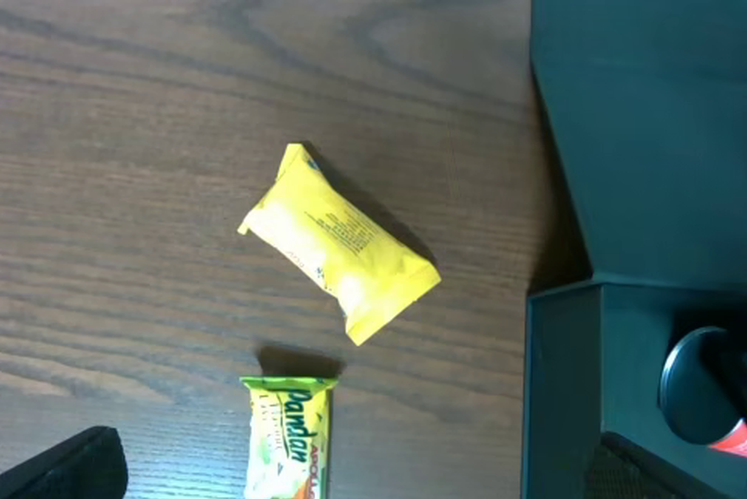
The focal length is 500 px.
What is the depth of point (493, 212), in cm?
32.7
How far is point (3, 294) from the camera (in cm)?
29.9
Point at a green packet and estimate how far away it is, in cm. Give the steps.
Position in the image: (290, 400)
Edge pixels: (250, 466), (327, 468)
Apparent span = √((327 − 250)² + (468 − 466)²) = 77 px
True span ≈ 4.5 cm
Distance = focal length × true span ÷ apparent span = 500 × 4.5 ÷ 77 = 29.2 cm
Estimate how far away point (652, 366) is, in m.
0.245
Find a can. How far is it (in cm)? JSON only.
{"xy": [706, 422], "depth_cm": 24.3}
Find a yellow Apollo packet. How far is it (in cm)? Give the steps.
Position in the image: (369, 271)
Edge pixels: (271, 187), (400, 311)
Apparent span = √((400 − 271)² + (311 − 187)²) = 179 px
True span ≈ 10.4 cm
Distance = focal length × true span ÷ apparent span = 500 × 10.4 ÷ 179 = 29.1 cm
